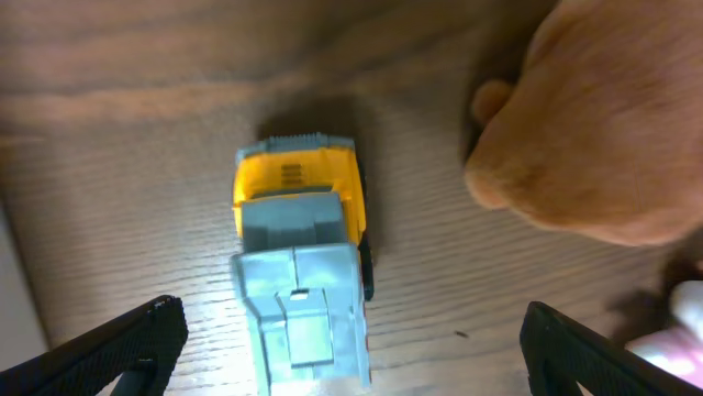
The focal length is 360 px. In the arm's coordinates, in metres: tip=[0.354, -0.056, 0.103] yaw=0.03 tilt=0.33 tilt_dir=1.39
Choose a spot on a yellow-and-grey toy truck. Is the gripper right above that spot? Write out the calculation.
Yellow-and-grey toy truck: at (302, 274)
Spot straight below the gripper: (341, 282)
Gap right in the image ≈ -0.014 m
Gap up in the image ≈ 0.003 m
Image right, in the arm's axes = (cos(yaw), sin(yaw)) = (cos(0.03), sin(0.03)) = (1.000, 0.030)
Image up, in the arm's axes = (-sin(yaw), cos(yaw)) = (-0.030, 1.000)
Move = gap right · image right + gap up · image up = -0.014 · (1.000, 0.030) + 0.003 · (-0.030, 1.000) = (-0.014, 0.003) m
New position = tip + move = (0.354, -0.056) + (-0.014, 0.003) = (0.340, -0.053) m
Length of the move = √((-0.014)² + 0.003²) = 0.014 m
Lined up (within 0.02 m)? 0.014 < 0.02, so yes
